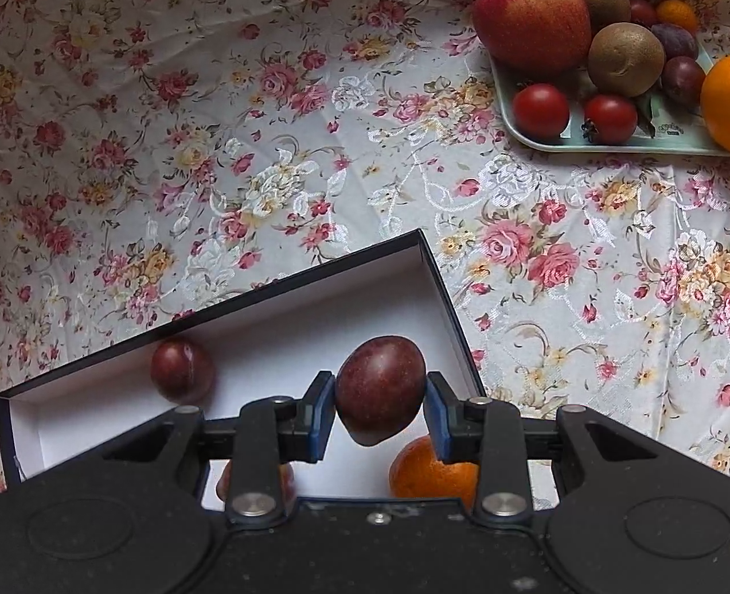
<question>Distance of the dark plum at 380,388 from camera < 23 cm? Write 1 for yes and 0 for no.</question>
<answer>1</answer>
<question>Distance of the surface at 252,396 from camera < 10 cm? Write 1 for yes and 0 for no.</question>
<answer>0</answer>
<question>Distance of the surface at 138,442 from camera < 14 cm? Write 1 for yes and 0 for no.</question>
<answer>1</answer>
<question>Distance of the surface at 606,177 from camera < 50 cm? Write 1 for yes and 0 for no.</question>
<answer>1</answer>
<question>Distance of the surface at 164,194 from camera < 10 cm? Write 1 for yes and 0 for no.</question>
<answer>0</answer>
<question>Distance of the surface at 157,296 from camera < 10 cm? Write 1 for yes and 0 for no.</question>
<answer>0</answer>
